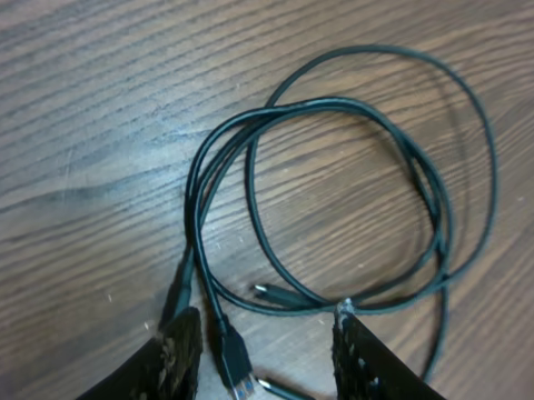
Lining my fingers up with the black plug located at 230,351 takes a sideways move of 2.1 cm to the left.
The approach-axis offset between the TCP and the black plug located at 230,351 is 6.1 cm.
